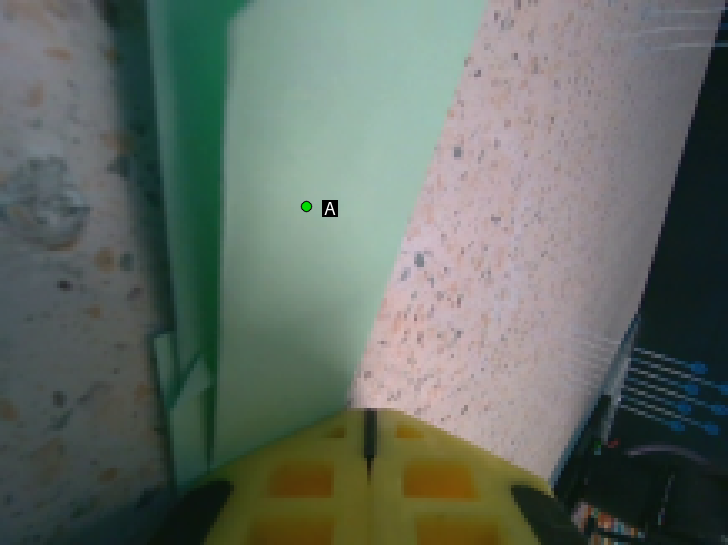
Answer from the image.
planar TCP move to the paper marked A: 1.0 cm to the left, then 5.2 cm up
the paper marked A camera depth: 6.6 cm
